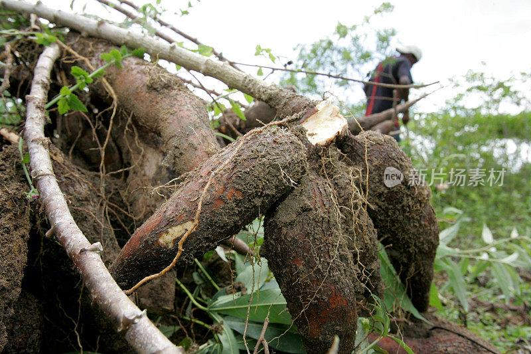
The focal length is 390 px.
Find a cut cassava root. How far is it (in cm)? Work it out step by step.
Location: (219, 202)
Opposite edges: (114, 277), (299, 140)
Size in the image = √((299 − 114)² + (277 − 140)²) = 230 px
Real size ≈ 26.0 cm
Distance = focal length × real size / size in the image = 390 × 26.0 / 230 = 44.1 cm
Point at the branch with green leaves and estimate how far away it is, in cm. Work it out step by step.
Location: (86, 78)
Opposite edges: (46, 108), (142, 48)
Size in the image = √((142 − 46)² + (108 − 48)²) = 113 px
Real size ≈ 16.7 cm
Distance = focal length × real size / size in the image = 390 × 16.7 / 113 = 57.6 cm
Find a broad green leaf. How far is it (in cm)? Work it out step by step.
Location: (255, 307)
Opposite edges: (209, 305), (285, 307)
Size in the image = √((285 − 209)² + (307 − 305)²) = 76 px
Real size ≈ 11.1 cm
Distance = focal length × real size / size in the image = 390 × 11.1 / 76 = 57.0 cm
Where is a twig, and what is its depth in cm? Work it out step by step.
Location: (336, 76)
Opposite edges: (236, 62), (437, 82)
Size in the image = √((437 − 236)² + (82 − 62)²) = 202 px
Real size ≈ 35.0 cm
Distance = focal length × real size / size in the image = 390 × 35.0 / 202 = 67.6 cm
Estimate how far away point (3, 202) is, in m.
0.473
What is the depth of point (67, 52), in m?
0.737
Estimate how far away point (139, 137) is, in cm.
69.9
